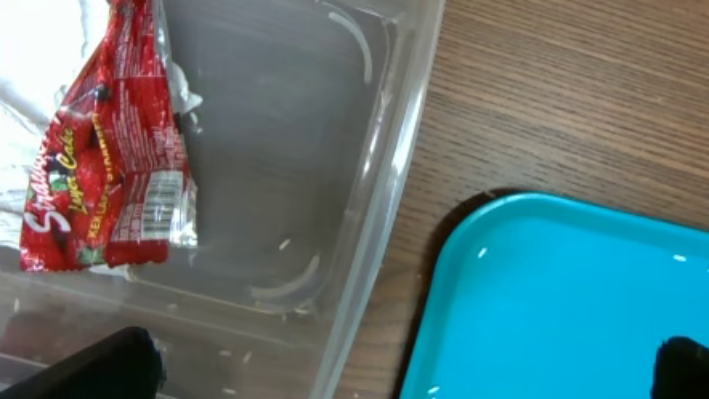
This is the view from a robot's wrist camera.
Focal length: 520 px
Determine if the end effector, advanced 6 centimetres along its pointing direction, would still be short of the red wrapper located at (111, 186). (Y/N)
Y
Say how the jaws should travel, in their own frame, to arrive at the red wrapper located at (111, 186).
12.7 centimetres left, 3.1 centimetres down, 12.7 centimetres forward
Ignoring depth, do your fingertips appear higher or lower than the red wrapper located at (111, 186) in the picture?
lower
